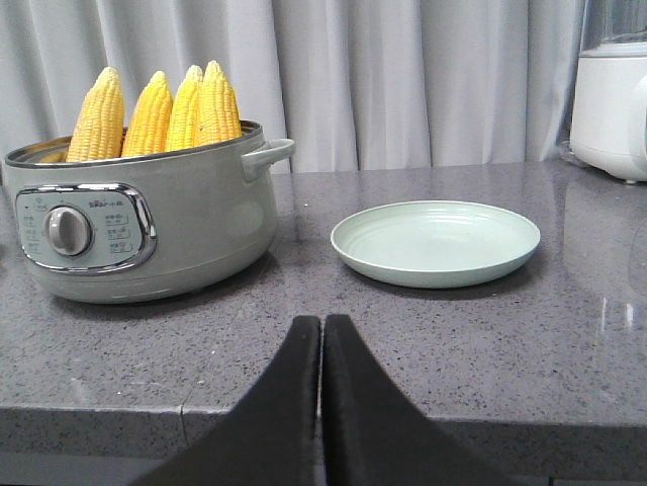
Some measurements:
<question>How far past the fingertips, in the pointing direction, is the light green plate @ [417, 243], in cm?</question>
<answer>approx. 37.8 cm</answer>
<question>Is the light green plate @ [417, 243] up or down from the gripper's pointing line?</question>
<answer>down</answer>
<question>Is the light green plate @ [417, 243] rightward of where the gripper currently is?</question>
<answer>yes</answer>
